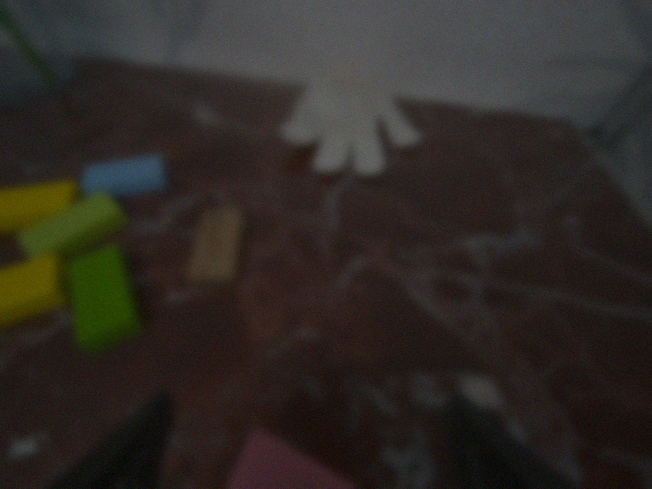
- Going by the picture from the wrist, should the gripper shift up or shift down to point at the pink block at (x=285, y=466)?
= down
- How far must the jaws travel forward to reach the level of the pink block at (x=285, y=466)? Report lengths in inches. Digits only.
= 0.3
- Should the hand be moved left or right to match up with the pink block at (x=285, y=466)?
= left
